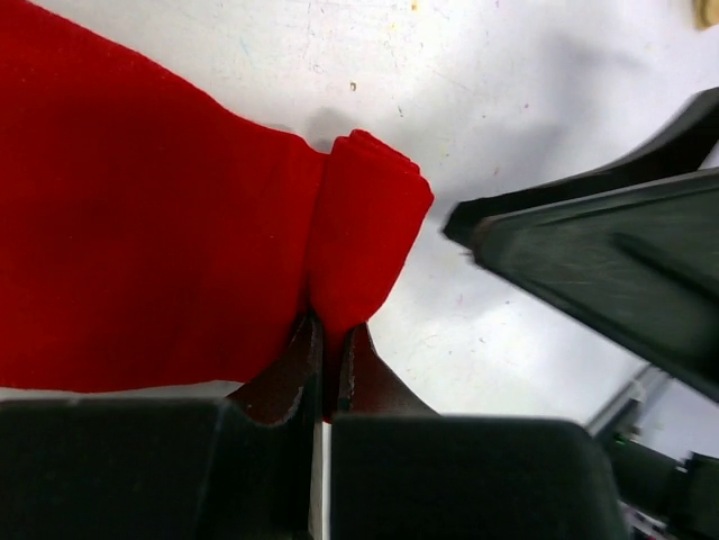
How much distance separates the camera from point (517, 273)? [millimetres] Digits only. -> 116
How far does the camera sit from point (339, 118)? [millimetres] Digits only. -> 153
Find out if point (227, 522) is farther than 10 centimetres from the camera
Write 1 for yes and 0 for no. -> 0
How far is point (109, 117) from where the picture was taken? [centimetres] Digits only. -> 10.1
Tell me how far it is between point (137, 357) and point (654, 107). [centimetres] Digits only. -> 43.2
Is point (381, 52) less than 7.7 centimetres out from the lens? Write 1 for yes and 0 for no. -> 0
